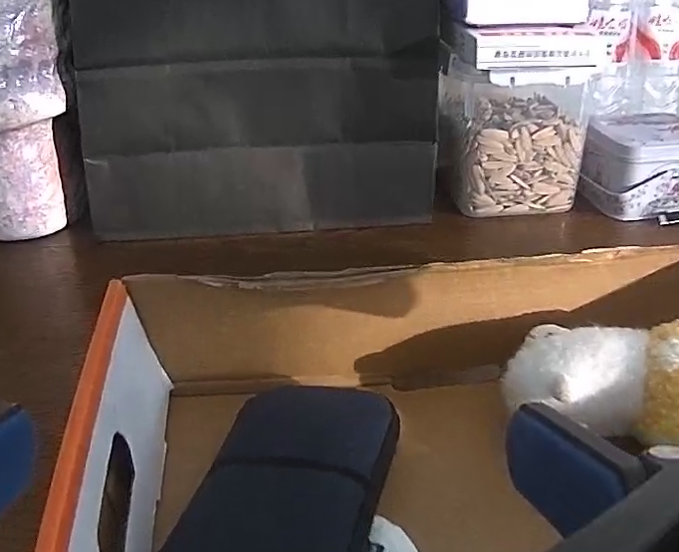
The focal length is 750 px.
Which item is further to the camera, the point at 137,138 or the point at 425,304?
the point at 137,138

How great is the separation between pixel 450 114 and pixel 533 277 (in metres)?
0.210

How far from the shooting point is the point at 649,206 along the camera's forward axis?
54.5 cm

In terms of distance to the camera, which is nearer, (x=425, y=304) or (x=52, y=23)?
(x=425, y=304)

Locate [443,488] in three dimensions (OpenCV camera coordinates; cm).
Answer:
(4.6, 9.3, 31.5)

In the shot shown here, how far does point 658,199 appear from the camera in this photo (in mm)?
544

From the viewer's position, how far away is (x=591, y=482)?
4.24 inches

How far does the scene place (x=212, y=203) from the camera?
1.715 ft

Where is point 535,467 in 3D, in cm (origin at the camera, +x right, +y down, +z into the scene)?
(3.5, 3.4, 12.5)

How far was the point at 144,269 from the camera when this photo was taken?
494mm

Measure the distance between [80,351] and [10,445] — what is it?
30.3 centimetres

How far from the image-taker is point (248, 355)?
1.196 feet

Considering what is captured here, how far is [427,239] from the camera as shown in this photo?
52.6cm

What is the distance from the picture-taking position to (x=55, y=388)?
0.376 m

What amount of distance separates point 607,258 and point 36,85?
0.378 m

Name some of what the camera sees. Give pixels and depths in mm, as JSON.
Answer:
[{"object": "open cardboard box", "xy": [118, 360], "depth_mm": 302}, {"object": "dark blue case", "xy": [278, 499], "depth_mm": 264}]

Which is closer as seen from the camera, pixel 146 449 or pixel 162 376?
pixel 146 449

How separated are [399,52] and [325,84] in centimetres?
5.6
